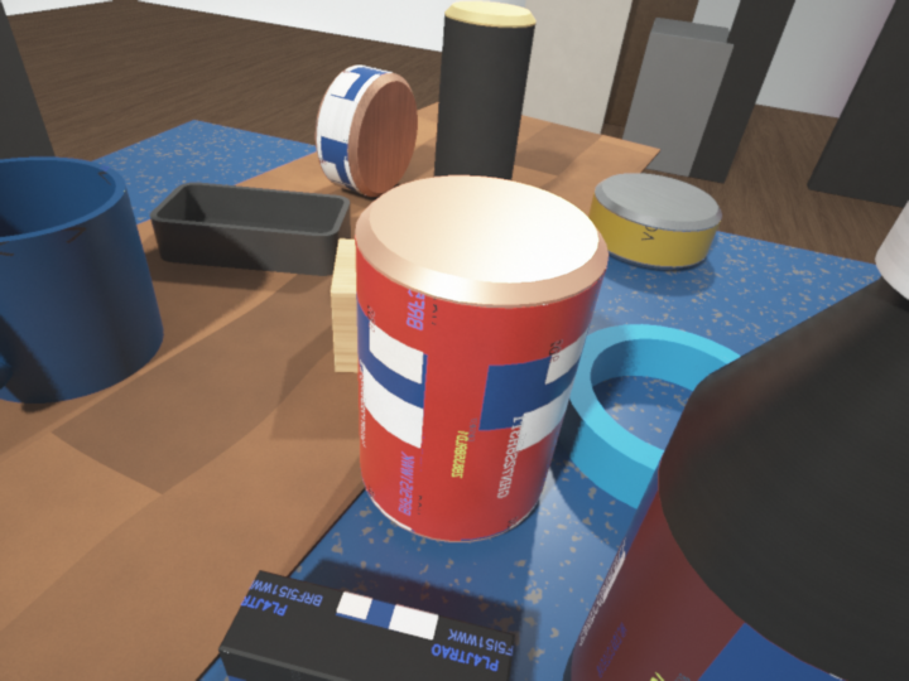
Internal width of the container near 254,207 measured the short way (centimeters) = 4.8
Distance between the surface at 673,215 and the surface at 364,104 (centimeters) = 21.1
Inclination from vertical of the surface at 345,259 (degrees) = 90
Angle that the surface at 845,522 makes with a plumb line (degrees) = 28
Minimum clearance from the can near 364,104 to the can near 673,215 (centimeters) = 14.2
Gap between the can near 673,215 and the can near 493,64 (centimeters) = 5.7
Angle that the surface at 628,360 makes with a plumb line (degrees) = 0
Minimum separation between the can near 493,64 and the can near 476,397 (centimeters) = 16.1
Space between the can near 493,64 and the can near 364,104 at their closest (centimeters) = 4.2
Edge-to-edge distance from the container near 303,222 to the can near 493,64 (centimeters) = 6.0
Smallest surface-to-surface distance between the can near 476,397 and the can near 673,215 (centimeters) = 17.4
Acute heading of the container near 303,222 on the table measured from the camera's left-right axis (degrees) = 2
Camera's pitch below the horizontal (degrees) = 38
